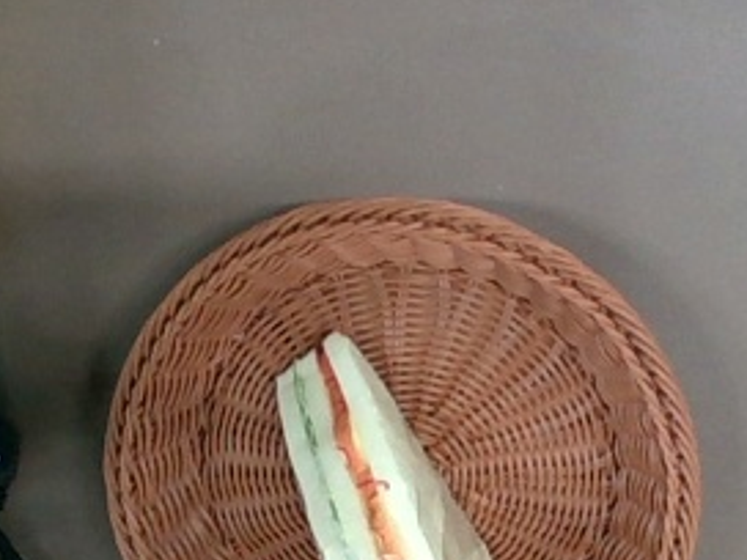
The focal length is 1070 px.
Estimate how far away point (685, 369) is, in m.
0.55
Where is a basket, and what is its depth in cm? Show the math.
Pixel: (536, 391)
Edge pixels: (105, 476), (698, 476)
Apparent size = 698 - 105 = 593 px
Physical size ≈ 29.1 cm
Distance from the camera = focal length * physical size / apparent size = 1070 * 29.1 / 593 = 52.5 cm
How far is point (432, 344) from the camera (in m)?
0.54
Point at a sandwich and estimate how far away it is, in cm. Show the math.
Pixel: (402, 550)
Edge pixels: (311, 528), (425, 456)
Apparent size = sqrt((425 - 311)^2 + (528 - 456)^2) = 135 px
Physical size ≈ 6.3 cm
Distance from the camera = focal length * physical size / apparent size = 1070 * 6.3 / 135 = 49.9 cm
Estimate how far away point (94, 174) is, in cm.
54.7
